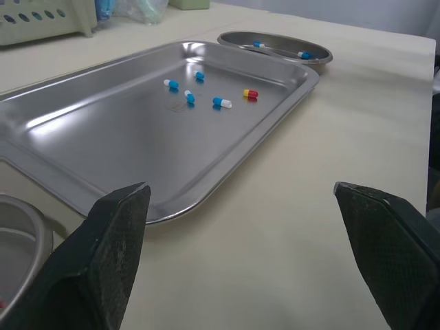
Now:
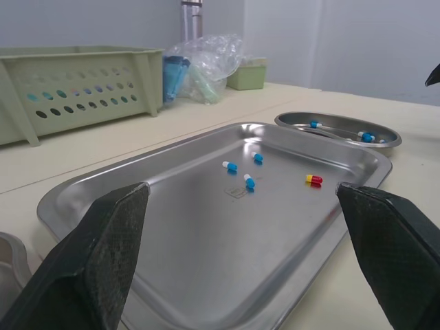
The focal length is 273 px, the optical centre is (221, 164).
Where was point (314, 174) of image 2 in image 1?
[251, 89]
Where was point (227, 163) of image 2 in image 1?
[168, 81]
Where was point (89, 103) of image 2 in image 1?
[6, 17]
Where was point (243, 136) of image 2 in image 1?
[185, 56]
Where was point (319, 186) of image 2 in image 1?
[255, 100]
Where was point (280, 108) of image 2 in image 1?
[224, 28]
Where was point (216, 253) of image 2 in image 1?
[156, 157]
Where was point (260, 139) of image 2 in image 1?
[202, 58]
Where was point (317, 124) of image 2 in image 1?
[259, 45]
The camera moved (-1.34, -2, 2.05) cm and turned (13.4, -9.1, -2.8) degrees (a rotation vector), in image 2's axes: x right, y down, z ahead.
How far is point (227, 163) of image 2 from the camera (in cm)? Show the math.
In image 1: (168, 81)
Lens distortion: small
With the camera's turn undone = (168, 81) rotated by (-13.4, 9.1, 2.8) degrees = (216, 147)
Shift in y = 147 - 163 = -16 px
Pixels from centre = 147 - 164 = -17 px
Depth = (focal length * move down - pixels from centre * move ahead) / shift = (273 * (-2) - (-17) * 2.05) / (-16) = (-546 - (-34.85)) / (-16) = -511.15 / (-16) = 31.9 cm
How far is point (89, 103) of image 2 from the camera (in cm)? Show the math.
In image 1: (6, 17)
Lens distortion: small
With the camera's turn undone = (6, 17) rotated by (-13.4, 9.1, 2.8) degrees = (88, 94)
Shift in y = 94 - 103 = -9 px, too small to triangulate
Depth ≈ 40.6 cm
